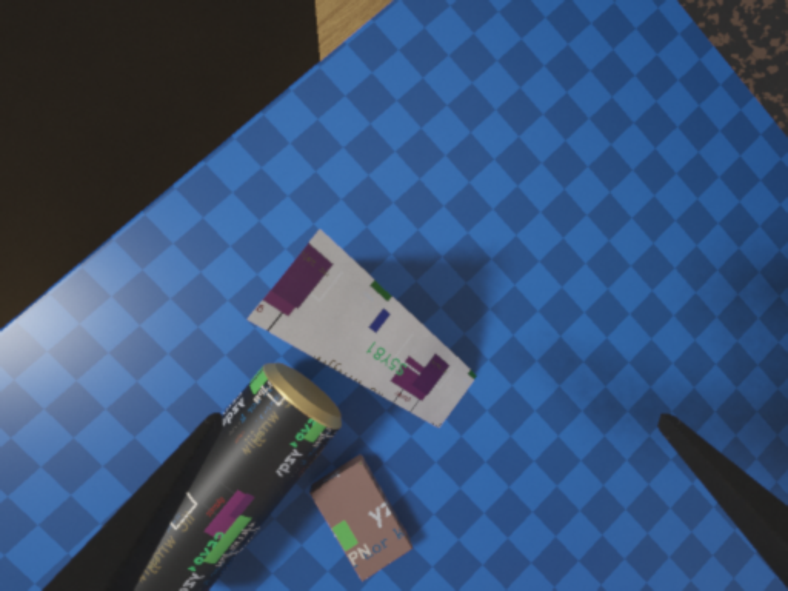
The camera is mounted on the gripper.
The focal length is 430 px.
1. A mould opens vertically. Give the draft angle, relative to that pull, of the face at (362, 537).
~90 deg
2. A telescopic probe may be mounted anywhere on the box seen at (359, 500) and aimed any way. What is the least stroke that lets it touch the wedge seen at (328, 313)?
~0.040 metres
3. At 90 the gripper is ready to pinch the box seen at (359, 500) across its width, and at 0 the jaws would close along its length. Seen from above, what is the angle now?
~60 deg
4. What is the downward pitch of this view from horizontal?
~83 deg
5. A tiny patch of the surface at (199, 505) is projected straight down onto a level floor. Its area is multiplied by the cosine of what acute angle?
~14 deg
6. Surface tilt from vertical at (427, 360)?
~47 deg
